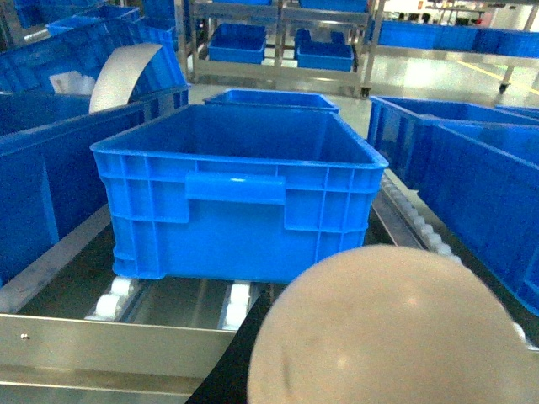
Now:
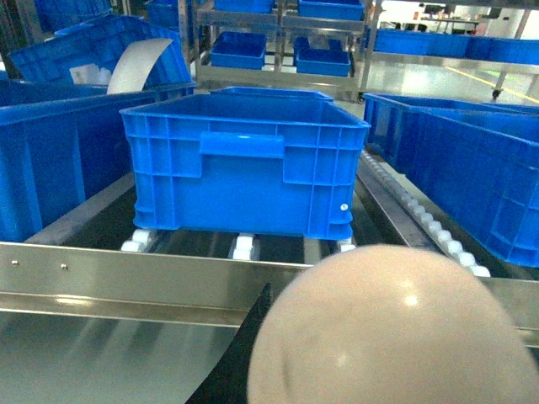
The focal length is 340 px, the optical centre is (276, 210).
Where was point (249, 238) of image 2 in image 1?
[246, 286]
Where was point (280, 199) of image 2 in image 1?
[280, 246]
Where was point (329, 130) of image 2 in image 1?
[340, 170]
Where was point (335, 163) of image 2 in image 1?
[346, 208]
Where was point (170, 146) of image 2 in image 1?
[151, 188]
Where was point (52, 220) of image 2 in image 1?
[15, 271]
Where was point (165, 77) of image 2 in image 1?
[156, 83]
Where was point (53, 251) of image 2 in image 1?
[12, 320]
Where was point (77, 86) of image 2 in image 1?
[58, 96]
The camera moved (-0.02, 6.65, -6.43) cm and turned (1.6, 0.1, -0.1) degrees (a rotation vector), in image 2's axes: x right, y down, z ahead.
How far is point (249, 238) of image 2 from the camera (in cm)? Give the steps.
Same point in image 1: (246, 286)
Lens distortion: small
Corrected for the turn = (246, 286) rotated by (-1.6, -0.1, 0.1) degrees = (245, 296)
Disparity in y = 296 − 238 = 58 px
Pixels from centre = 296 − 210 = 86 px
Depth = (focal length × move down − pixels from centre × move ahead) ÷ disparity = (340 × 6.65 − 86 × (-6.43)) ÷ 58 = (2261 − (-552.98)) ÷ 58 = 2813.98 ÷ 58 = 48.5 cm
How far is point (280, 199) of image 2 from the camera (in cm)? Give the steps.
Same point in image 1: (280, 246)
Lens distortion: small
Corrected for the turn = (280, 246) rotated by (-1.6, -0.1, 0.1) degrees = (279, 256)
Disparity in y = 256 − 199 = 57 px
Pixels from centre = 256 − 210 = 46 px
Depth = (focal length × move down − pixels from centre × move ahead) ÷ disparity = (340 × 6.65 − 46 × (-6.43)) ÷ 57 = (2261 − (-295.78)) ÷ 57 = 2556.78 ÷ 57 = 44.9 cm
